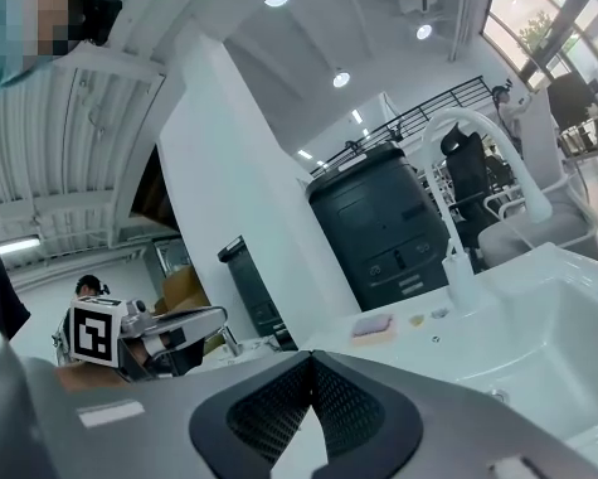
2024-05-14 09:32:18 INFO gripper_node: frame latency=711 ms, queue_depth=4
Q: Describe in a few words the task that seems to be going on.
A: working at a sink with grippers
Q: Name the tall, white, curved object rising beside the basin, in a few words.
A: a gooseneck faucet
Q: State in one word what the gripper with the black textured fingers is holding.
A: Nothing
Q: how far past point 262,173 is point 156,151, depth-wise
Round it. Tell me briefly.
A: 3 feet more distance.
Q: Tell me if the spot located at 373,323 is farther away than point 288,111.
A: No.
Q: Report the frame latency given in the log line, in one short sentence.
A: The frame latency is 711 ms.
